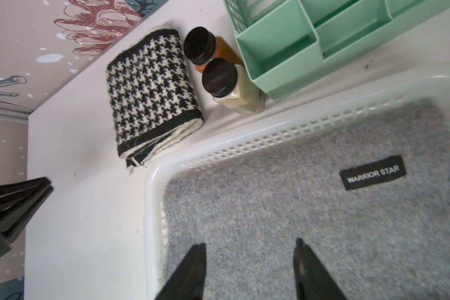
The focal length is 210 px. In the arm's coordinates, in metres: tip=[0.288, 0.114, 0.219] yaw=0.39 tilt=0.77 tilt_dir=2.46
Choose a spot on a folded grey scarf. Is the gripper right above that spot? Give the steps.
Folded grey scarf: pixel (305, 208)
Where the gripper would land: (303, 214)
Offset right in the image ≈ 0.002 m
Offset up in the image ≈ 0.006 m
Image right, in the arm's axes = (cos(yaw), sin(yaw)) = (cos(0.39), sin(0.39)) = (0.925, 0.380)
Image up, in the arm's axes = (-sin(yaw), cos(yaw)) = (-0.380, 0.925)
Move = offset right · image right + offset up · image up = 0.002 · (0.925, 0.380) + 0.006 · (-0.380, 0.925) = (0.000, 0.006) m
New position = tip + move = (0.288, 0.114) + (0.000, 0.006) = (0.288, 0.120) m
Length of the move = √(0.000² + 0.006²) = 0.006 m
Lined up (within 0.02 m)? 0.006 < 0.02, so yes
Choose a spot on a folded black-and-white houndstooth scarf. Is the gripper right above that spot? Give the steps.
Folded black-and-white houndstooth scarf: pixel (153, 90)
Where the gripper would land: (303, 214)
Offset right in the image ≈ -0.259 m
Offset up in the image ≈ 0.174 m
Image right, in the arm's axes = (cos(yaw), sin(yaw)) = (cos(0.39), sin(0.39)) = (0.925, 0.380)
Image up, in the arm's axes = (-sin(yaw), cos(yaw)) = (-0.380, 0.925)
Move = offset right · image right + offset up · image up = -0.259 · (0.925, 0.380) + 0.174 · (-0.380, 0.925) = (-0.306, 0.063) m
New position = tip + move = (0.288, 0.114) + (-0.306, 0.063) = (-0.018, 0.177) m
Length of the move = √((-0.306)² + 0.063²) = 0.312 m
Lined up (within 0.02 m)? 0.312 ≥ 0.02, so no
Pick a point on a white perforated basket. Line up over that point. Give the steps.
White perforated basket: pixel (153, 208)
Where the gripper would land: (303, 214)
Offset right in the image ≈ -0.178 m
Offset up in the image ≈ -0.002 m
Image right, in the arm's axes = (cos(yaw), sin(yaw)) = (cos(0.39), sin(0.39)) = (0.925, 0.380)
Image up, in the arm's axes = (-sin(yaw), cos(yaw)) = (-0.380, 0.925)
Move = offset right · image right + offset up · image up = -0.178 · (0.925, 0.380) + (-0.002) · (-0.380, 0.925) = (-0.164, -0.069) m
New position = tip + move = (0.288, 0.114) + (-0.164, -0.069) = (0.124, 0.045) m
Length of the move = √((-0.164)² + (-0.069)²) = 0.178 m
Lined up before the move (within 0.02 m)? 0.178 ≥ 0.02, so no
